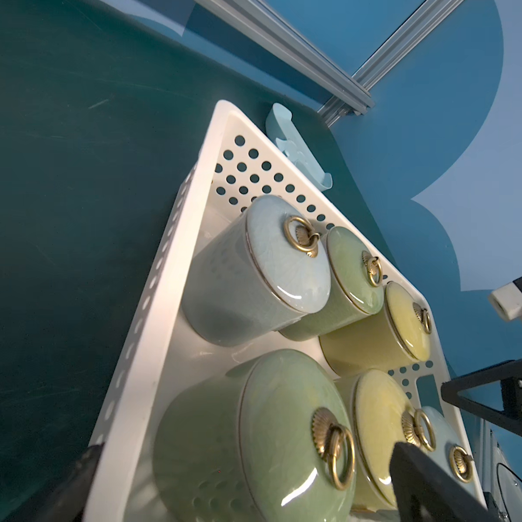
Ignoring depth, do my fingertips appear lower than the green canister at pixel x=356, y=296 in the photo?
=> yes
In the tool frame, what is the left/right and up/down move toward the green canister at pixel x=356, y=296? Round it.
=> right 0.08 meters, down 0.02 meters
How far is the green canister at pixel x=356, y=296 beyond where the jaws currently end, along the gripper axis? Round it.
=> about 0.13 meters
